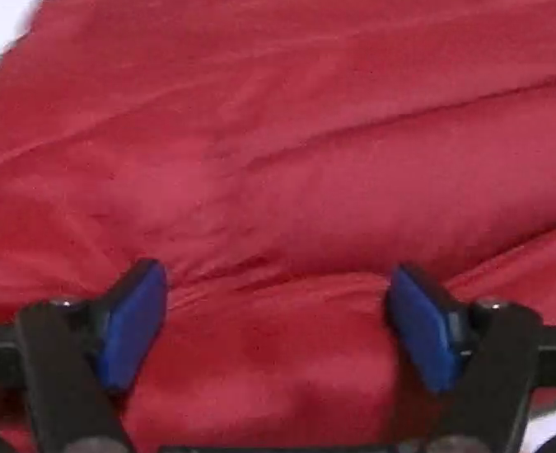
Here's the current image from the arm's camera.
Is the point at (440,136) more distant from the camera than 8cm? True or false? True
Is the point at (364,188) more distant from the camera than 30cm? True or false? False
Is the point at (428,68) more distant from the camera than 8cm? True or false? True
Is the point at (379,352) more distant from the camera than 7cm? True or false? True
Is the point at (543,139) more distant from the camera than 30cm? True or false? False
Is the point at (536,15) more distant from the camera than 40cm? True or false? False
